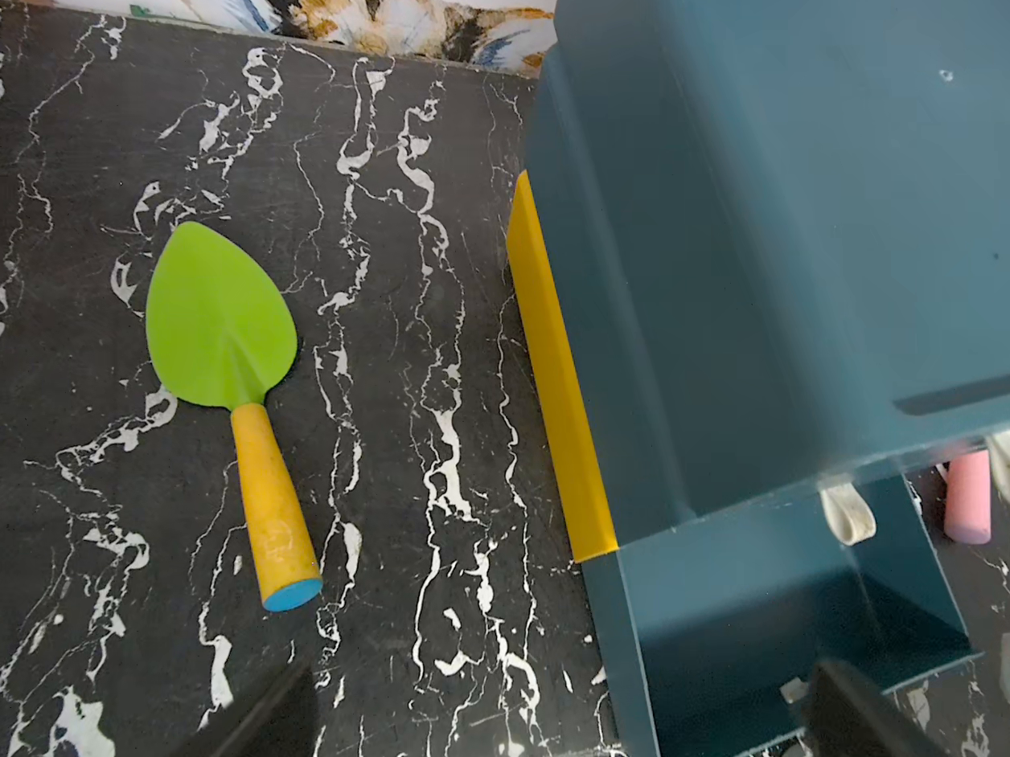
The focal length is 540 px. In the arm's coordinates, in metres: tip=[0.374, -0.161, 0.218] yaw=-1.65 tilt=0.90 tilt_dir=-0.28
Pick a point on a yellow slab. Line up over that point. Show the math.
Yellow slab: at (585, 504)
Where the gripper would land: (464, 656)
Gap right in the picture ≈ 0.048 m
Gap up in the picture ≈ 0.064 m
Picture right, in the arm's axes = (cos(yaw), sin(yaw)) = (cos(-1.65), sin(-1.65)) = (-0.079, -0.997)
Picture up, in the arm's axes = (-sin(yaw), cos(yaw)) = (0.997, -0.079)
Move = gap right × picture right + gap up × picture up = 0.048 × (-0.079, -0.997) + 0.064 × (0.997, -0.079) = (0.060, -0.053) m
Goal = tip + move = (0.374, -0.161) + (0.060, -0.053) = (0.434, -0.214) m
Length of the move = √(0.060² + (-0.053)²) = 0.080 m
Lined up already (within 0.02 m)? 0.080 ≥ 0.02, so no
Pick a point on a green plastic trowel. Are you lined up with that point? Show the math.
Green plastic trowel: at (220, 323)
Where the gripper would land: (464, 656)
Gap right in the picture ≈ -0.147 m
Gap up in the picture ≈ 0.159 m
Picture right, in the arm's axes = (cos(yaw), sin(yaw)) = (cos(-1.65), sin(-1.65)) = (-0.079, -0.997)
Picture up, in the arm's axes = (-sin(yaw), cos(yaw)) = (0.997, -0.079)
Move = gap right × picture right + gap up × picture up = -0.147 × (-0.079, -0.997) + 0.159 × (0.997, -0.079) = (0.170, 0.134) m
Goal = tip + move = (0.374, -0.161) + (0.170, 0.134) = (0.544, -0.027) m
Length of the move = √(0.170² + 0.134²) = 0.216 m
Lined up (within 0.02 m)? 0.216 ≥ 0.02, so no
